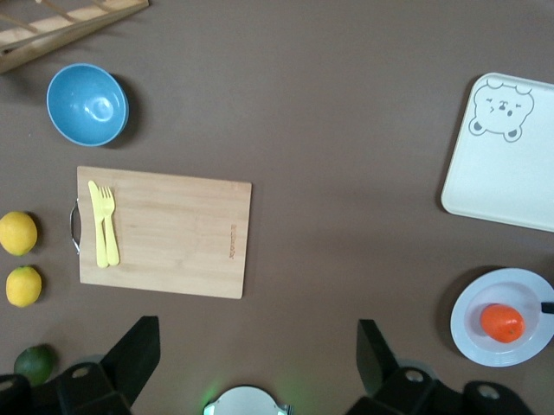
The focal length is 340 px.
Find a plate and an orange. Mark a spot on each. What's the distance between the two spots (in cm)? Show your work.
Plate: pixel (474, 337), depth ≈ 71.2 cm
Orange: pixel (502, 323), depth ≈ 66.4 cm
Offset across the image ≈ 5.3 cm
Depth offset = 71.2 - 66.4 = 4.8 cm
Total distance = √(offset across the image² + depth offset²) = √(5.3² + 4.8²) = 7.2 cm
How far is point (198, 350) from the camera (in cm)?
72.5
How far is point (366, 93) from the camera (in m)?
0.617
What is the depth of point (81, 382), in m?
0.102
